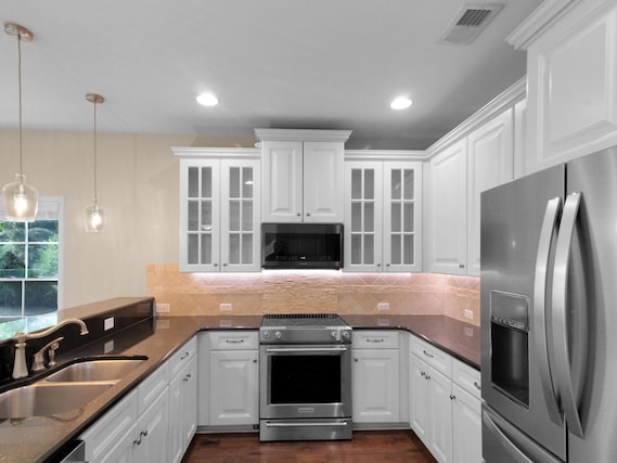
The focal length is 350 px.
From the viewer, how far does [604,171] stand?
0.92 metres

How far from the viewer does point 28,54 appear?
1942mm

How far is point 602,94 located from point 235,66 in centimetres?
178

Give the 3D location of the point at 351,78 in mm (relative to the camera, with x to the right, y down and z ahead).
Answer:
(280, -1000, 2281)

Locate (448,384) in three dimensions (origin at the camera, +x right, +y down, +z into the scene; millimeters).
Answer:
(860, 945, 2179)

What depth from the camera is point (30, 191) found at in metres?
1.72

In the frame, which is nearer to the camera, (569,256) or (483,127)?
(569,256)

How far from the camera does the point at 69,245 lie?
324 cm

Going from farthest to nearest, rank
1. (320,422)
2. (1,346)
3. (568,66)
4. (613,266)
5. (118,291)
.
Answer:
(118,291) → (320,422) → (1,346) → (568,66) → (613,266)

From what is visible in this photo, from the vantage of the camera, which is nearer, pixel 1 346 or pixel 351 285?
pixel 1 346

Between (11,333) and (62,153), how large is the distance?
219 cm

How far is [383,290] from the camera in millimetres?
3443

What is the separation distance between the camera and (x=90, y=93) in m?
2.46

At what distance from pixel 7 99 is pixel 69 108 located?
398 millimetres

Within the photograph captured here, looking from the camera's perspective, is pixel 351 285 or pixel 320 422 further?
pixel 351 285

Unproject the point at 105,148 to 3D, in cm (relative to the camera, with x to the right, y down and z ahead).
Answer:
(-197, -81, 329)

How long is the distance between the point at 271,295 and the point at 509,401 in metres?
2.32

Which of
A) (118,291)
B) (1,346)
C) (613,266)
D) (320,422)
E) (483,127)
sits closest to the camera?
(613,266)

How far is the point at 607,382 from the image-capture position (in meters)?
0.89

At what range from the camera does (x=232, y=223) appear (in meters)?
3.09

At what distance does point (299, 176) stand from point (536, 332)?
87.9 inches

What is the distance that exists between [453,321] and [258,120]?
2.44 m

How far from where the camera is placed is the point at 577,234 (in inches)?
38.3
